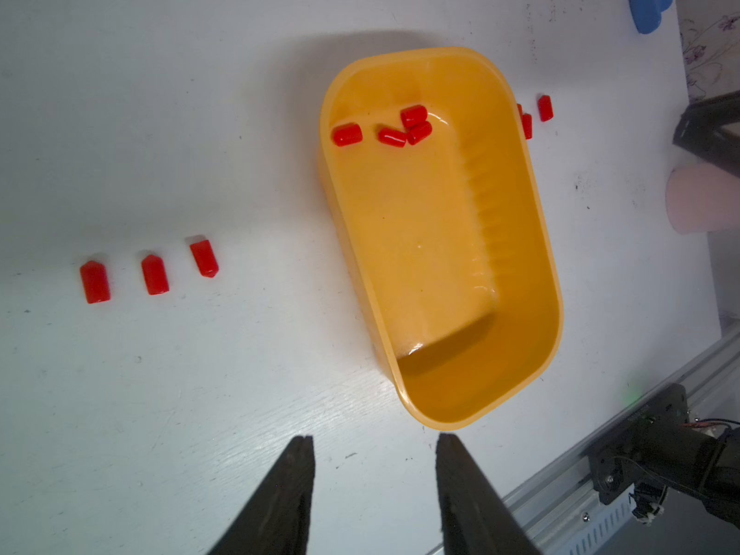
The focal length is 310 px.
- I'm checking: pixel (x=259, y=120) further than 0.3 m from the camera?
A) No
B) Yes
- A
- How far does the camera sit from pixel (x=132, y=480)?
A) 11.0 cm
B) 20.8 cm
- B
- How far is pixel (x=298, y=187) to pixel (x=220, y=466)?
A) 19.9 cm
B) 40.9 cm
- A
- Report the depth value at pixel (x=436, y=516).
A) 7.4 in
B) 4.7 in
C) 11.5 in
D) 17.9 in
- C
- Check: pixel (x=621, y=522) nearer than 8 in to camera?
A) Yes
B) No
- B
